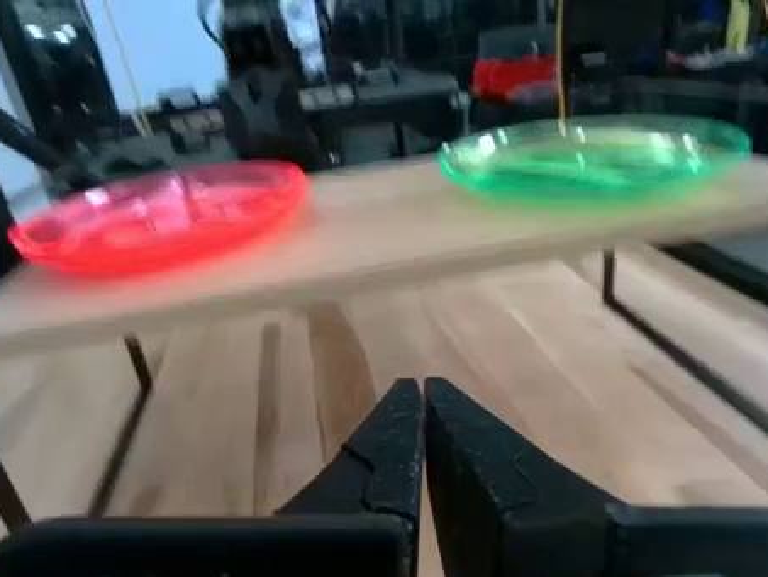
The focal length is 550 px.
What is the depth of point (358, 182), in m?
0.361
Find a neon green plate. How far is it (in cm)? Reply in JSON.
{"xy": [614, 158], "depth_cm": 31.6}
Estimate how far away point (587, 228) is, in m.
0.236
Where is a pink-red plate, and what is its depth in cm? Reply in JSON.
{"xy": [146, 223], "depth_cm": 31.5}
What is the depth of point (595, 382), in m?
0.372
